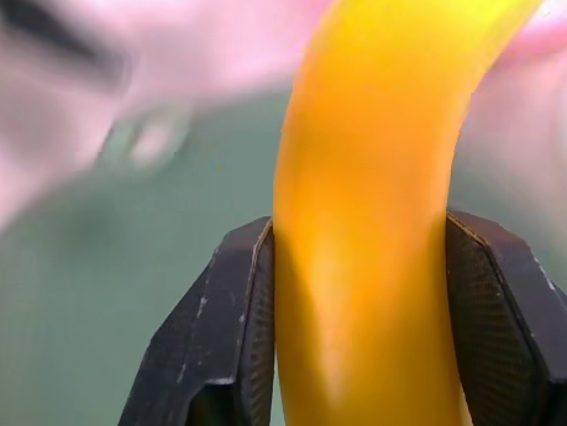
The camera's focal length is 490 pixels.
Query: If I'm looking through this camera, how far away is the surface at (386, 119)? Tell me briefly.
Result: Estimated at 3 inches.
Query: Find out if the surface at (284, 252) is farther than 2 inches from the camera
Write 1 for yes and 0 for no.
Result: 1
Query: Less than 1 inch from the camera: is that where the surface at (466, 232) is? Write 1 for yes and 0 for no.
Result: 0
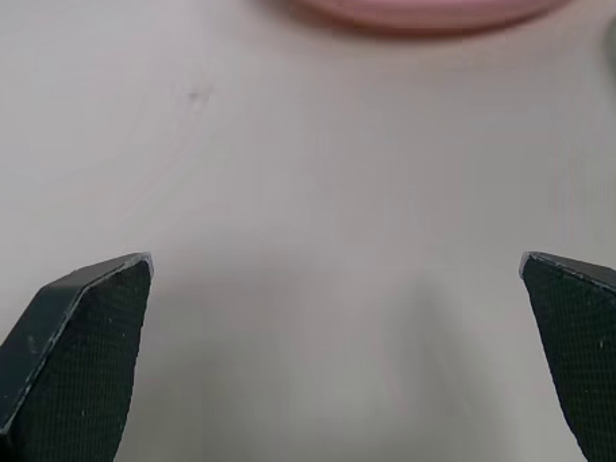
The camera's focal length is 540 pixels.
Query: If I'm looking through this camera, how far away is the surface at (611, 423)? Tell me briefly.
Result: Estimated at 3 inches.
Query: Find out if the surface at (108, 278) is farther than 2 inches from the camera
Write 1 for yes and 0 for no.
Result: 1
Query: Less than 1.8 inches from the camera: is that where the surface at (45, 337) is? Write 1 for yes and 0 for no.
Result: 0
